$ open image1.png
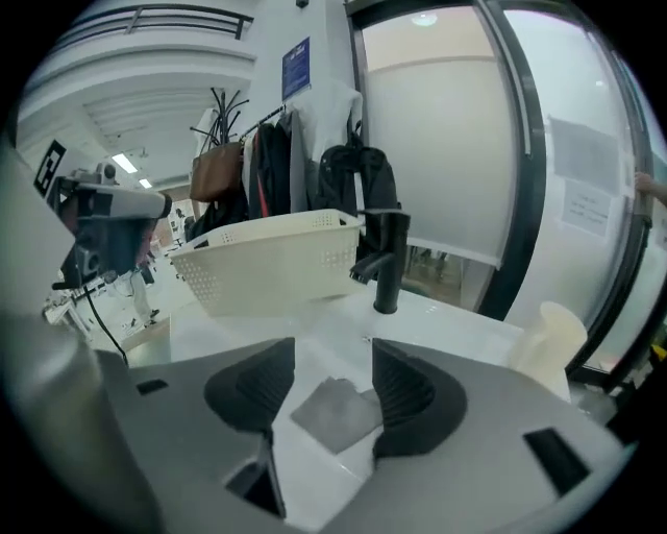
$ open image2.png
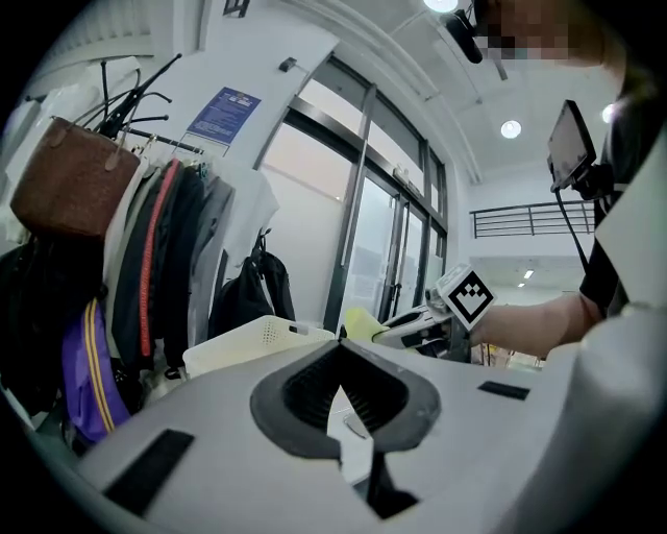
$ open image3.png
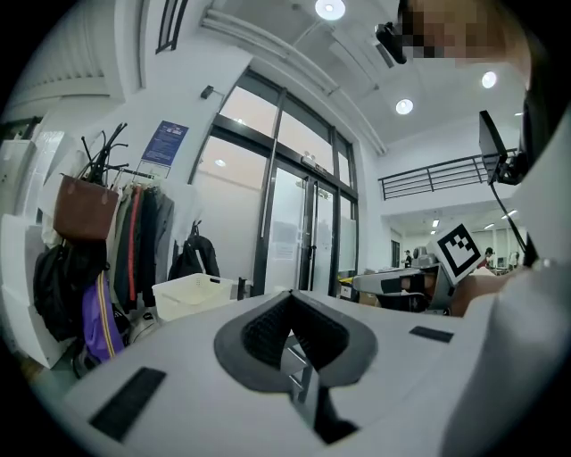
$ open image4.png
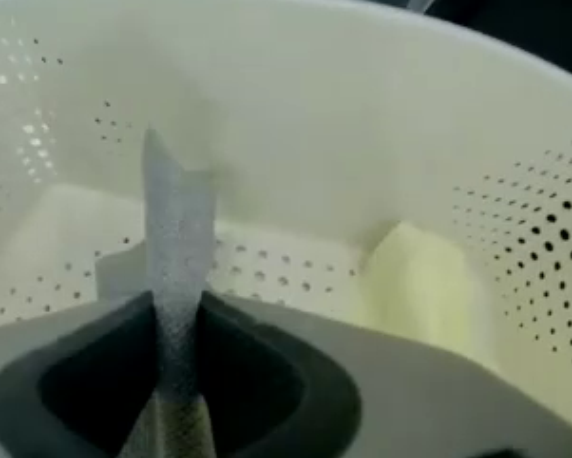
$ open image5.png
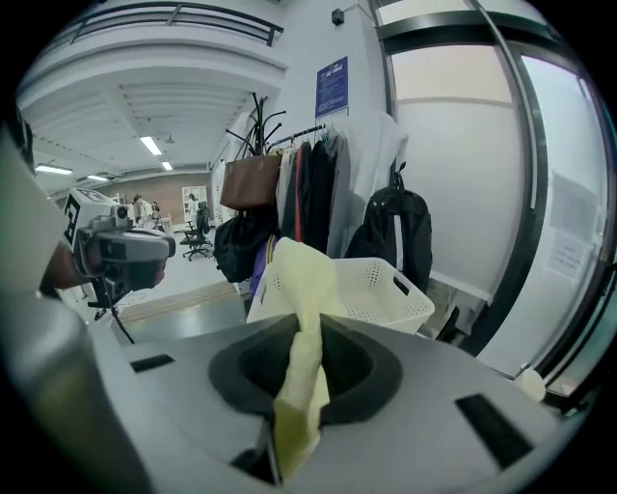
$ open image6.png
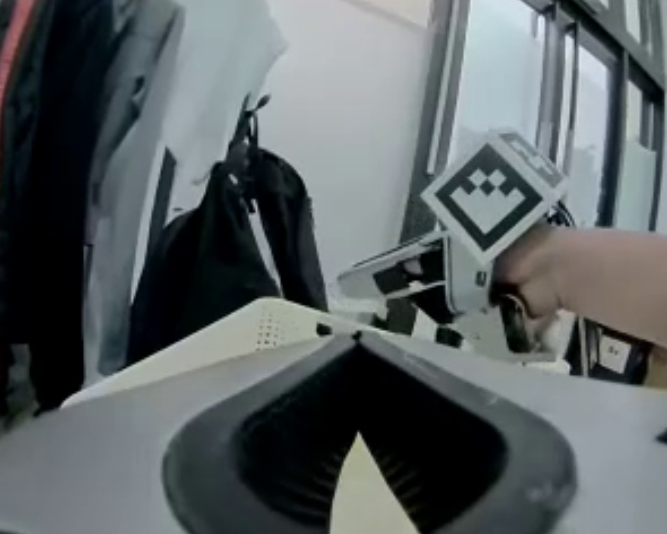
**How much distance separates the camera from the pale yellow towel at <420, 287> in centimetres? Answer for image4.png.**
About 16.3 cm

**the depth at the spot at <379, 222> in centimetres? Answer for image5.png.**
About 47.4 cm

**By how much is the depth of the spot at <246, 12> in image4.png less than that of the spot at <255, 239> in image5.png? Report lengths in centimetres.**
72.1 cm

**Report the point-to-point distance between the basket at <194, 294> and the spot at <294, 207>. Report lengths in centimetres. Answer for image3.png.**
About 172.6 cm

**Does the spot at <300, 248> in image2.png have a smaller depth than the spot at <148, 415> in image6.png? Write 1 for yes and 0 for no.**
0

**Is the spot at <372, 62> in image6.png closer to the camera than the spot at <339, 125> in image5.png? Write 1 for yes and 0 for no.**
0

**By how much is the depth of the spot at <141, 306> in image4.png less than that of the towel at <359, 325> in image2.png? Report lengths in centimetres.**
14.5 cm

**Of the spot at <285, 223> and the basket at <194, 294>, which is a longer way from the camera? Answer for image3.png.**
The spot at <285, 223>

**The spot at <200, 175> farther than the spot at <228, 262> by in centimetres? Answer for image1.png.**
About 40.4 cm

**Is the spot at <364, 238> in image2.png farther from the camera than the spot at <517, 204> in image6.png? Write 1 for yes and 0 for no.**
1

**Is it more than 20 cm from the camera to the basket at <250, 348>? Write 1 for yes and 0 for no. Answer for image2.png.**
1

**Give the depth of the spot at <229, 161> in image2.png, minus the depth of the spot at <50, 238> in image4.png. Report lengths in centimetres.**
44.4 cm

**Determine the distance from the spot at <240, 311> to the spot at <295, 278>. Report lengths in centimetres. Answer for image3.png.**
About 208.0 cm

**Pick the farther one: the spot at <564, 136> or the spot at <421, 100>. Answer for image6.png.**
The spot at <564, 136>

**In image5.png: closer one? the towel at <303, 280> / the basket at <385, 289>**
The towel

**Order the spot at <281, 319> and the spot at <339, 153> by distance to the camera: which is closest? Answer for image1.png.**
The spot at <281, 319>

